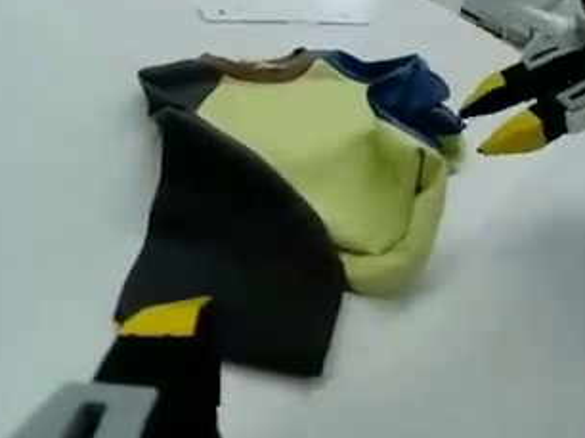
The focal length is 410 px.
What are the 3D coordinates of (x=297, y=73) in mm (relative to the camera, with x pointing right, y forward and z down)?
(1, 398, -147)

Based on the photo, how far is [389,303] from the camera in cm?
23.2

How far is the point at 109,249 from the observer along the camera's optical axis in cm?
21.7

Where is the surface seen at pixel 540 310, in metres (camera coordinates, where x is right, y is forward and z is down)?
(0.166, 0.241, 0.072)

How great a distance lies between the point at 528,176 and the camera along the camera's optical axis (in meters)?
0.370

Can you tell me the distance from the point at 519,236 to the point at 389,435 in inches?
8.29

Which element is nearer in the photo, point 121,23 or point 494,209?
point 494,209

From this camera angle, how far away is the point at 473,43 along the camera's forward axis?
0.726 meters

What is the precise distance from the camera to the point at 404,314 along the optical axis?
0.228 meters

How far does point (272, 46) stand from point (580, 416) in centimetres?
47.7

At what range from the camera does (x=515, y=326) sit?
23.0 cm

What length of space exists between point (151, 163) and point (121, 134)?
4.1 cm

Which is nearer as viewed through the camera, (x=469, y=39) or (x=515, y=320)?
(x=515, y=320)

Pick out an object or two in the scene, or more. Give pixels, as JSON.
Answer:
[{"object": "partly folded garment", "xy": [289, 167]}]

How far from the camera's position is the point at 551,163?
40.6 centimetres

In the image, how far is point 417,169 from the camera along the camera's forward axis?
25.7 centimetres

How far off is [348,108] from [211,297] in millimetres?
244

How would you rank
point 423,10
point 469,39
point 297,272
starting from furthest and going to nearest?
1. point 423,10
2. point 469,39
3. point 297,272
